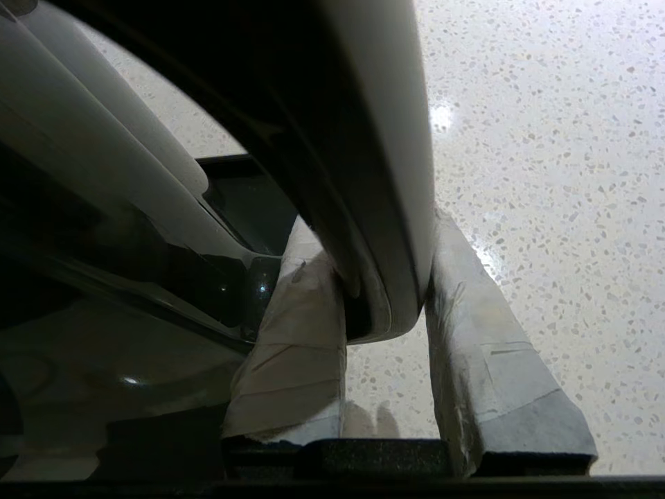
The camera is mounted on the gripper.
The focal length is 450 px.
point (523, 112) depth value (m)	0.277
depth reading for point (523, 82) (m)	0.286
point (446, 104) distance to camera (m)	0.288
point (506, 269) or point (440, 118) in front	point (506, 269)
greater camera distance (point (637, 91), point (531, 316))	point (637, 91)
d(point (440, 118), point (637, 91)) (m)	0.121
distance from point (446, 104) to point (531, 316) (m)	0.145
